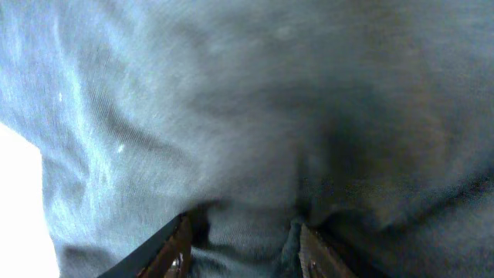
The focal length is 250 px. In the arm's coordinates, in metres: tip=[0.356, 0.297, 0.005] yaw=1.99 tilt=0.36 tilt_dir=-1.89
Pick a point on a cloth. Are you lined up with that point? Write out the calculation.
Cloth: at (263, 113)
Going straight down, the gripper lands at: (244, 229)
Offset right in the picture ≈ 0.007 m
Offset up in the picture ≈ 0.045 m
Picture right, in the arm's axes = (cos(yaw), sin(yaw)) = (cos(1.99), sin(1.99)) = (-0.407, 0.913)
Picture up, in the arm's axes = (-sin(yaw), cos(yaw)) = (-0.913, -0.407)
Move = offset right × picture right + offset up × picture up = 0.007 × (-0.407, 0.913) + 0.045 × (-0.913, -0.407) = (-0.044, -0.012) m
Target = tip + move = (0.356, 0.297) + (-0.044, -0.012) = (0.312, 0.285) m
Length of the move = √((-0.044)² + (-0.012)²) = 0.046 m
Lined up (within 0.02 m)? 0.046 ≥ 0.02, so no
